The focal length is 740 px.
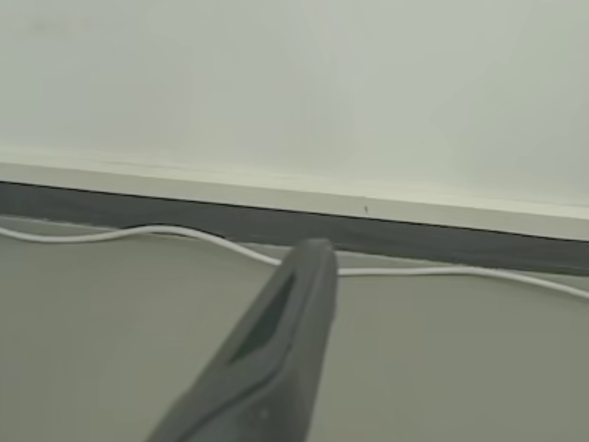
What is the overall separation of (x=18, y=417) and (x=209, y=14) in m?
0.344

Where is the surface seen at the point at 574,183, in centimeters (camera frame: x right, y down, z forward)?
(22.9, -3.1, 58.6)

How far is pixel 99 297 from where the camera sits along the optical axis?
28.69 inches

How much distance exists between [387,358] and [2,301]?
0.359 m

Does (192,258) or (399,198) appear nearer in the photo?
(399,198)

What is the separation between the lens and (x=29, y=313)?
0.725m

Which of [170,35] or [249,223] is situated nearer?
[170,35]

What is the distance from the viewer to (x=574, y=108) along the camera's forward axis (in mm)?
541

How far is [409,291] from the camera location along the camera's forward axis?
2.192 feet

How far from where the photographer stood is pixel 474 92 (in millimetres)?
566

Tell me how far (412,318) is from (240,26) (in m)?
0.280

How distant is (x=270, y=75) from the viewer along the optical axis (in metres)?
0.630

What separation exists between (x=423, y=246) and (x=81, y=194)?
34.8cm

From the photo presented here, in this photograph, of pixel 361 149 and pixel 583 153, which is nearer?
pixel 583 153

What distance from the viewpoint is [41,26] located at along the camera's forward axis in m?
0.685

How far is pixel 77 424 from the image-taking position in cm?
61.7

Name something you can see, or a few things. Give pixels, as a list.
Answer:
- white cable (183, 231)

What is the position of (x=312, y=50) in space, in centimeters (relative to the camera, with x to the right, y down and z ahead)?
(1.4, -13.7, 59.9)
